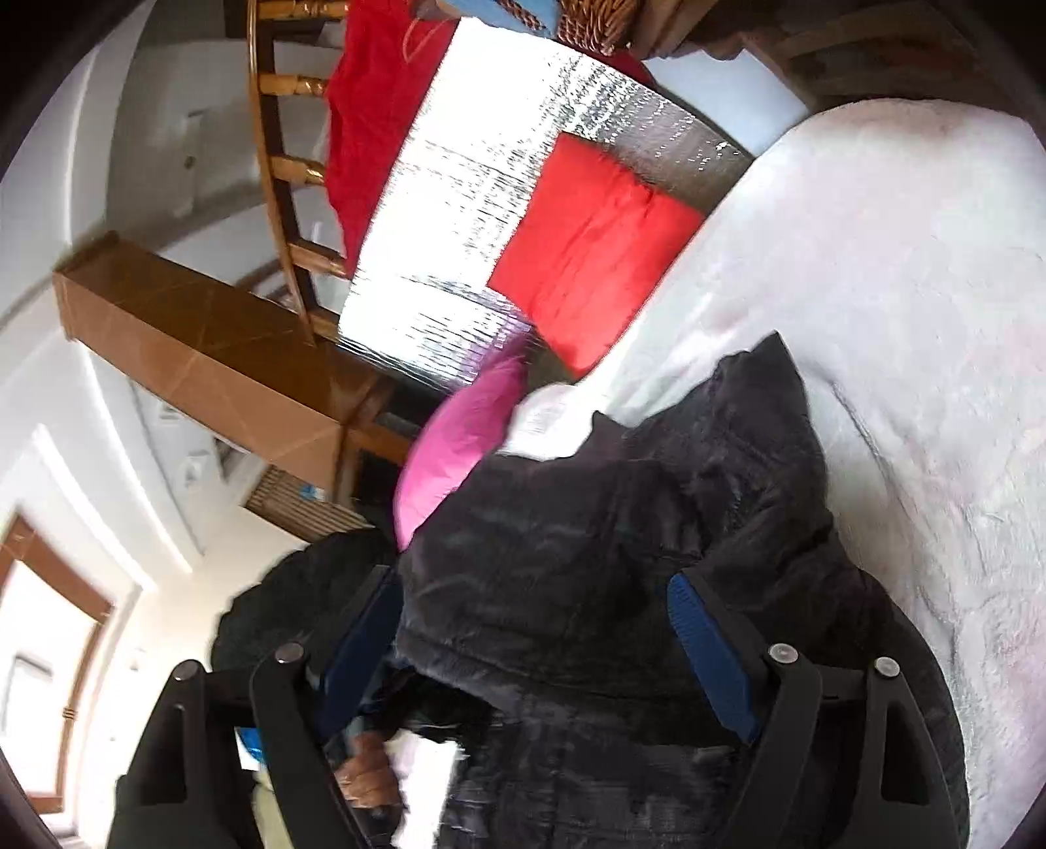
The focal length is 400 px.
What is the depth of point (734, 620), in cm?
8.2
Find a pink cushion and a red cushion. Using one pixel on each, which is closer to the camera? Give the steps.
Pink cushion: at (470, 422), depth: about 75.0 cm
Red cushion: at (597, 237), depth: about 65.7 cm
Compare the depths: 65.7 < 75.0
Closer: red cushion
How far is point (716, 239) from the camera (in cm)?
42.7
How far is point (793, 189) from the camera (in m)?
0.282
